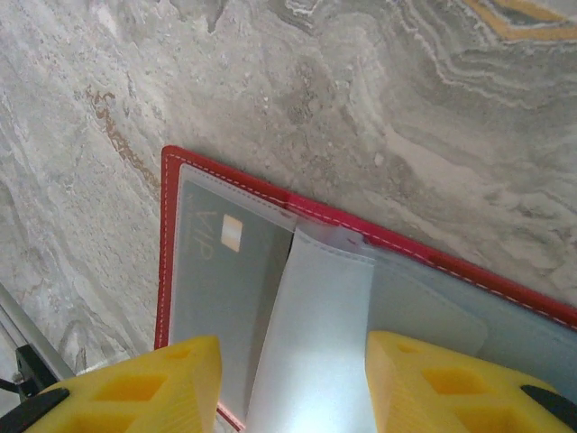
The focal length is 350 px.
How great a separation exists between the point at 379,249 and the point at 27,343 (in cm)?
38.7

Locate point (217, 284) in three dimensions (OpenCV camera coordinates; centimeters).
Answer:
(-2.9, 2.7, 14.1)

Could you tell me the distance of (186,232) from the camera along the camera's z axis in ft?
0.480

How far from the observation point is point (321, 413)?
0.117 metres

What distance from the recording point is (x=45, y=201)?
0.240 meters

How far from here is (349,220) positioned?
98mm

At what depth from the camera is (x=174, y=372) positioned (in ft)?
0.232

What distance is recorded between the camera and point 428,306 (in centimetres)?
9.1

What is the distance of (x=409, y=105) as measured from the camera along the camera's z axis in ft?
0.273

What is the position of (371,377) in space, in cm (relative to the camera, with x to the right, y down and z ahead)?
(2.1, 4.1, 8.9)

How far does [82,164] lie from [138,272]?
0.232 feet

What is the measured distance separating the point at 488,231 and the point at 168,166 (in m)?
0.115

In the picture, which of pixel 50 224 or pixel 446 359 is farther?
pixel 50 224

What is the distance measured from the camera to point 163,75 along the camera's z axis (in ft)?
0.447

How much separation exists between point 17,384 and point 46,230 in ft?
0.694

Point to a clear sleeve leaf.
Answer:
(315,316)

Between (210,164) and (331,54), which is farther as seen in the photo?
(210,164)

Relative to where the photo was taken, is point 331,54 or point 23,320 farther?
point 23,320
